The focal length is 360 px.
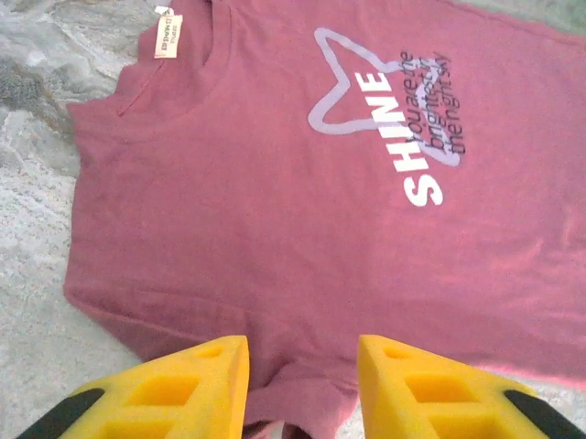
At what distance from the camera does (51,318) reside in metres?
0.18

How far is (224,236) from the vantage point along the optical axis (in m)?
0.23

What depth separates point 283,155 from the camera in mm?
269

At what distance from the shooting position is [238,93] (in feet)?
0.94

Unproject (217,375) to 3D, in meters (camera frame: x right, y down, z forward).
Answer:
(-0.015, 0.030, 0.069)

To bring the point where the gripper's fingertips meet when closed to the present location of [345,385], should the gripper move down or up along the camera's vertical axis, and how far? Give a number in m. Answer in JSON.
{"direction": "down", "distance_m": 0.059}

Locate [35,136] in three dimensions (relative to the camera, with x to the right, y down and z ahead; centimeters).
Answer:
(-16.8, -5.3, 22.7)

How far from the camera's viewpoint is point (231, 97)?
0.924 ft

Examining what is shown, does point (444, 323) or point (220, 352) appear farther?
point (444, 323)

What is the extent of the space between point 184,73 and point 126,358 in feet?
0.69

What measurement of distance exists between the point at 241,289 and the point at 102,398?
0.511 ft

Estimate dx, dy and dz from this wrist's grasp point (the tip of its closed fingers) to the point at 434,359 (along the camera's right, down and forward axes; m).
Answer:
(0.027, -0.006, -0.018)

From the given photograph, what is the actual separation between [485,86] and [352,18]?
157 millimetres

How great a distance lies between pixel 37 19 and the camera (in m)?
0.27

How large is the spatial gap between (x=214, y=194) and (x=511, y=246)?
233mm

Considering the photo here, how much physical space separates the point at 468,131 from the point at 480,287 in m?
0.15

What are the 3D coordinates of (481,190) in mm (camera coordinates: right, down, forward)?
(156, -25, 304)

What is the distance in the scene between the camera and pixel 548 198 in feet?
1.05

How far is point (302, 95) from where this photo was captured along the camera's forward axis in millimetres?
302

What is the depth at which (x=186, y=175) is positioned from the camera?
0.793 ft

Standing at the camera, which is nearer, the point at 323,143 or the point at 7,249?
the point at 7,249

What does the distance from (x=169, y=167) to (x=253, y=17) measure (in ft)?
0.60

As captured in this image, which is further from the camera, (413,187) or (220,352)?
(413,187)

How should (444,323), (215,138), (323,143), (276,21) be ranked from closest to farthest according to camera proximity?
(444,323) < (215,138) < (323,143) < (276,21)

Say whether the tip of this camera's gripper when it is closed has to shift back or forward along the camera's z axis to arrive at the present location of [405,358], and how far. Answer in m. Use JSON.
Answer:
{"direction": "back", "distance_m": 0.017}

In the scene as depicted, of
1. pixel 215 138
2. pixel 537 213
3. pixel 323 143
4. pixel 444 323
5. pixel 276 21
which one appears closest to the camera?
pixel 444 323

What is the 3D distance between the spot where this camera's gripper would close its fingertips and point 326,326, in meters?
0.13
